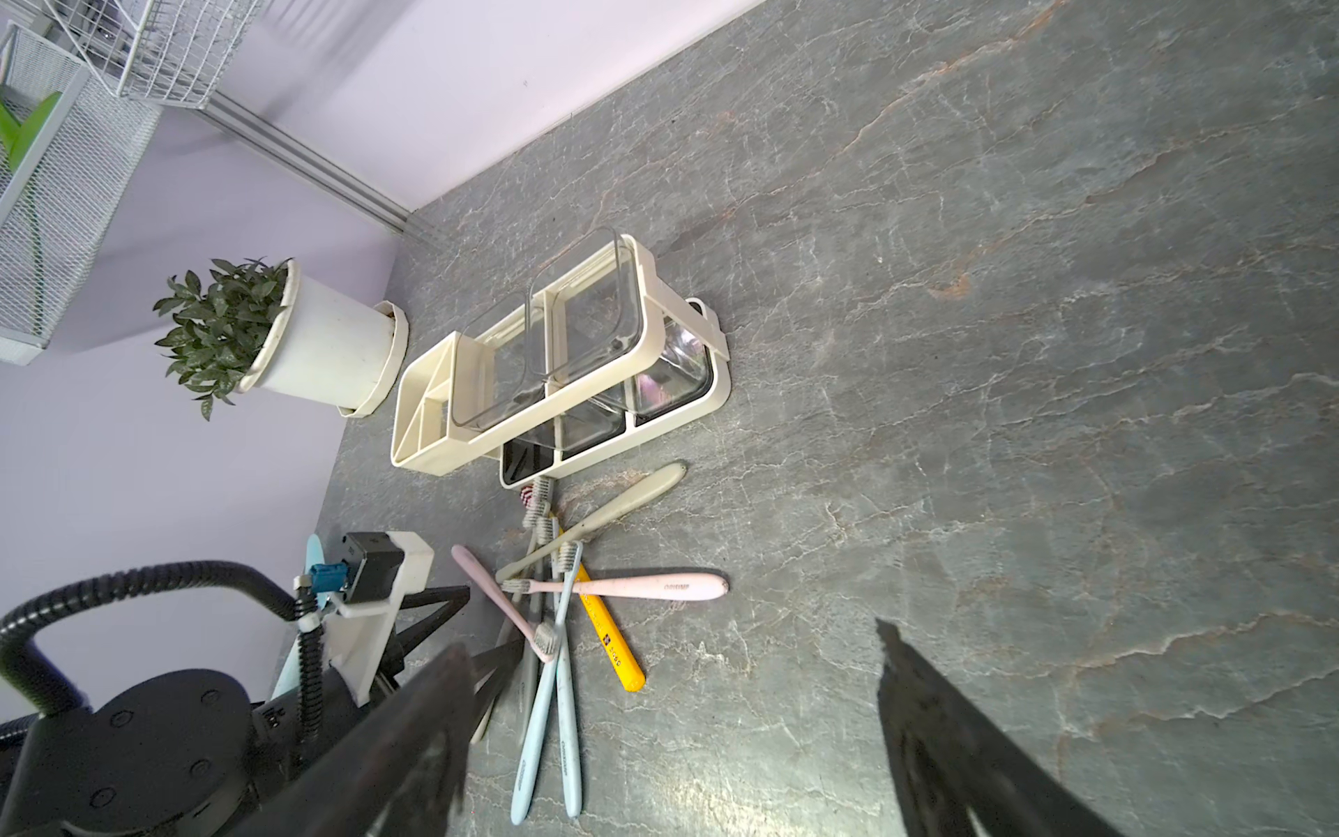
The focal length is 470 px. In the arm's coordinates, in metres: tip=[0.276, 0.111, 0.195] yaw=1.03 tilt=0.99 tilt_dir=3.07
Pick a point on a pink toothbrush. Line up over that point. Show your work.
Pink toothbrush: pixel (541, 635)
Spot straight below the gripper: (880, 636)
Offset right in the image: about -0.245 m
Offset up in the image: about -0.008 m
Image right, in the arm's axes = (cos(yaw), sin(yaw)) = (cos(1.03), sin(1.03)) = (0.515, 0.857)
Image up, in the arm's axes = (-sin(yaw), cos(yaw)) = (-0.857, 0.515)
Move = offset right * image right + offset up * image up = -0.245 * (0.515, 0.857) + (-0.008) * (-0.857, 0.515) = (-0.119, -0.214) m
Target = tip + move = (0.276, 0.111) + (-0.119, -0.214) = (0.157, -0.103) m
Length of the move = sqrt((-0.119)^2 + (-0.214)^2) = 0.245 m
Lined up before moving (within 0.02 m)? 0.245 >= 0.02, so no
